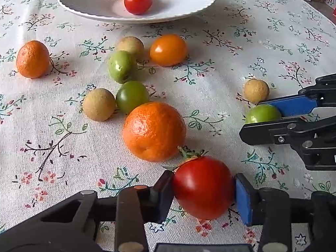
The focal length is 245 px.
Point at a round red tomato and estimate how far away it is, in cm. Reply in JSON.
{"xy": [203, 187], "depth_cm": 12.8}
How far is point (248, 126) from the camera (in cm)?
18.9
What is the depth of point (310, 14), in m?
0.456
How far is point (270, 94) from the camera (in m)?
0.251
